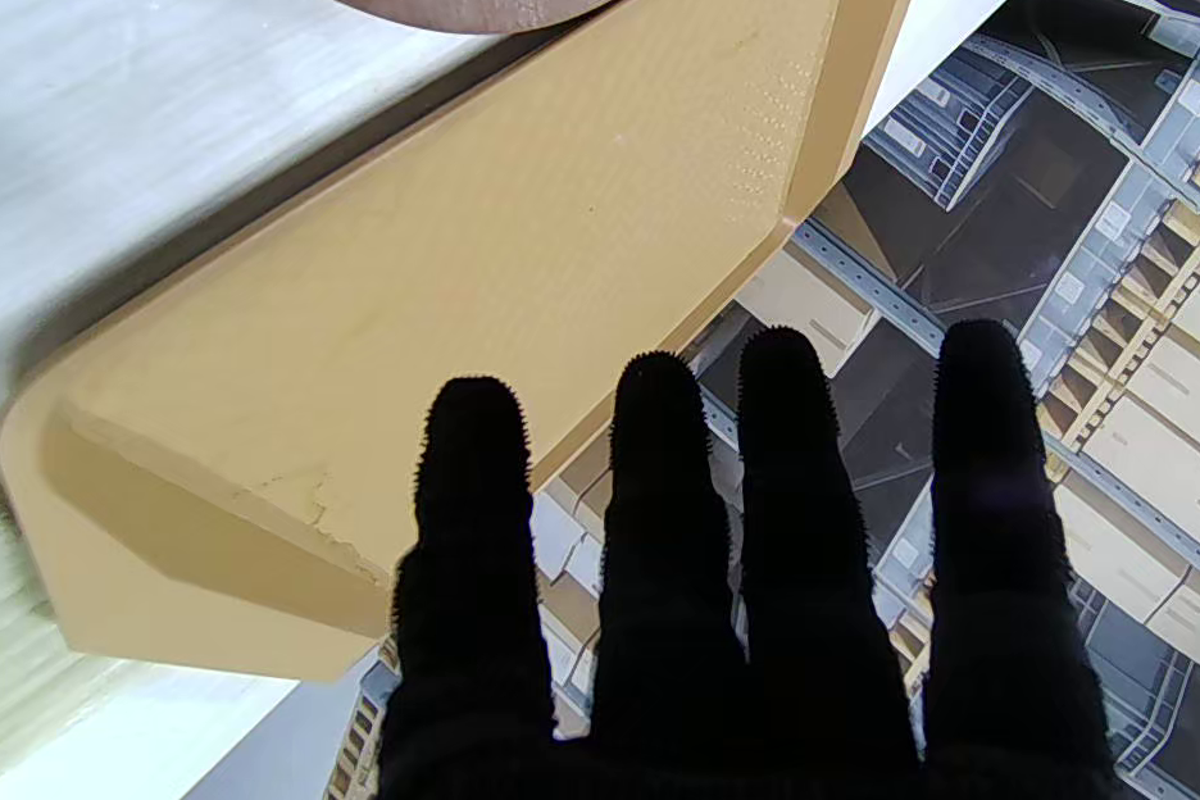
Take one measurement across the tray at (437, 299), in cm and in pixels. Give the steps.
Physical size: about 39.8 cm
Edges: (55, 604), (885, 67)
Size in the image = sqrt((885 - 55)^2 + (604 - 67)^2) = 989 px
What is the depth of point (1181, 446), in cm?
64.2
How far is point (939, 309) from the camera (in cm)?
67.6
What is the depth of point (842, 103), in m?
0.40
